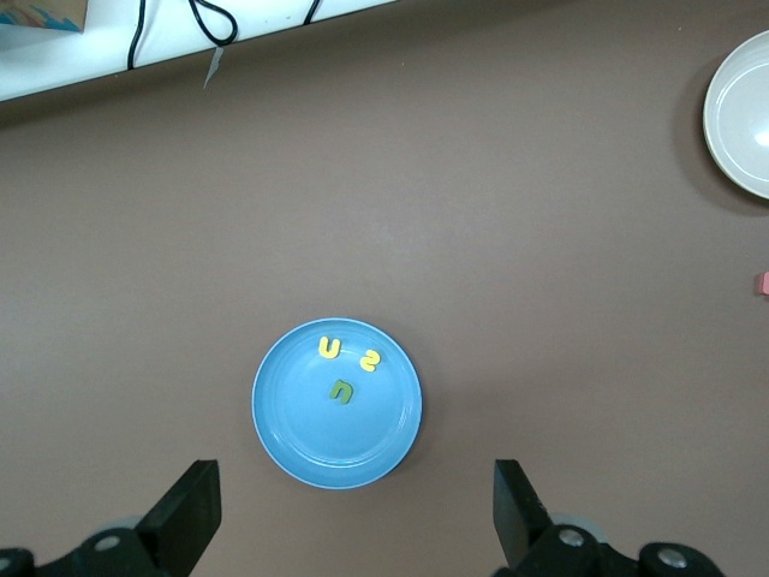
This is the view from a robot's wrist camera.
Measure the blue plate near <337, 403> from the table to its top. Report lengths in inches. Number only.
0.7
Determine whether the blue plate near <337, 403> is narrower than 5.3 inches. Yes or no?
No.
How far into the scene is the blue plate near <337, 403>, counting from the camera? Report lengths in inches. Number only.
21.9
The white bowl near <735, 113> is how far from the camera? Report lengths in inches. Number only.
21.0
